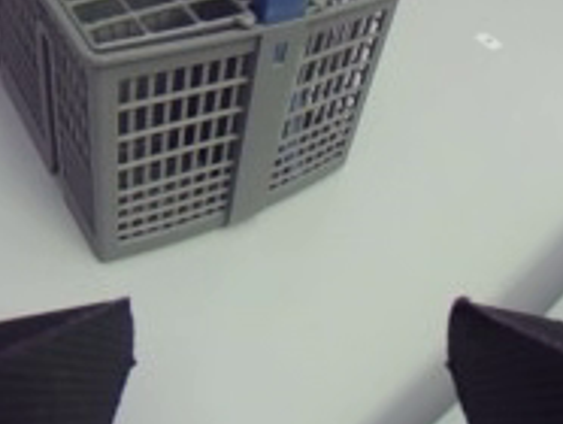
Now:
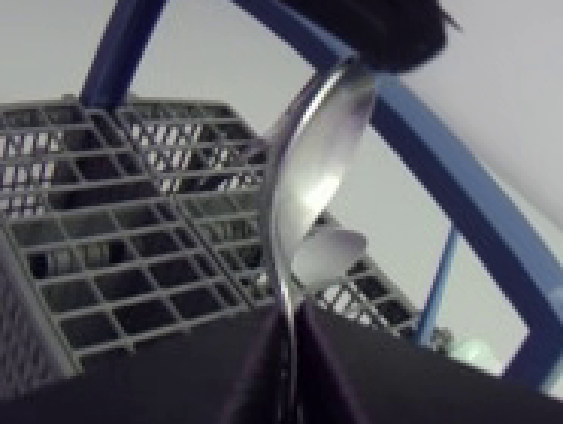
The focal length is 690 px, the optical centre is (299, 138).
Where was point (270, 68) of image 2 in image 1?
out of view
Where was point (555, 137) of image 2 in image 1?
out of view
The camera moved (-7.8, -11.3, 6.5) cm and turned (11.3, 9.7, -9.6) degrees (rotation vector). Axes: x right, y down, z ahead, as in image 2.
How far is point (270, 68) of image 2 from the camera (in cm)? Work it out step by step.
Match in image 1: out of view, so can't triangulate
Depth by eye ≈ 71.1 cm
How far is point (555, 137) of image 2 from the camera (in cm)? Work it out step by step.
Match in image 1: out of view, so can't triangulate
Depth by eye ≈ 69.7 cm
